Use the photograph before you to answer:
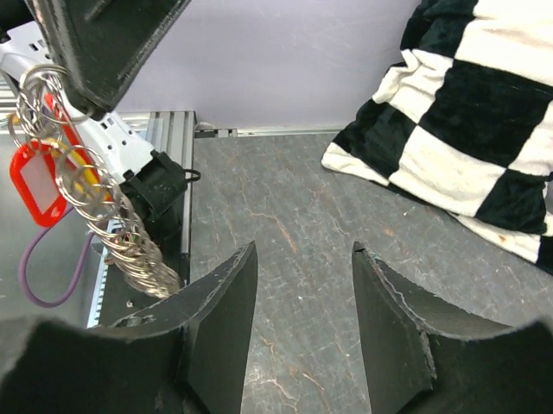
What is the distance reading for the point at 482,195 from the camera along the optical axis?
597 mm

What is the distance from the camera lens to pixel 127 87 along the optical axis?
6.12 inches

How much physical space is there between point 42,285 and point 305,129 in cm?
56.3

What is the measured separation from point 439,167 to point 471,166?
0.167 feet

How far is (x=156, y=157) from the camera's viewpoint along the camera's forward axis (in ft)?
1.70

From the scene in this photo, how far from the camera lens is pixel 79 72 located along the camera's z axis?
0.14 metres

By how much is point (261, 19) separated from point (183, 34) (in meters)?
0.14

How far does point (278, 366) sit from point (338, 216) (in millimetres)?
274

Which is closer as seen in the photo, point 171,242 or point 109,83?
point 109,83

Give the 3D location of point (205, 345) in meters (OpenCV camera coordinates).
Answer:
(-0.013, 0.027, 0.073)

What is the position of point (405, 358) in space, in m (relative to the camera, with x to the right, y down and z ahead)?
(0.023, 0.027, 0.064)

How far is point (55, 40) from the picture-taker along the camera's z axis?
0.15 m

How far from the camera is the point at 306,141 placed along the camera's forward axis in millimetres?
776

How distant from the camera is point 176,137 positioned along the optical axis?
76.2cm

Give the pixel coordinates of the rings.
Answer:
(108,220)

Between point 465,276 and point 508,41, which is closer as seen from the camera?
point 508,41

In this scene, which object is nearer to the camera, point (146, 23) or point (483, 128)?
point (146, 23)

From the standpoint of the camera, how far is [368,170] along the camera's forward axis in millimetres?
710
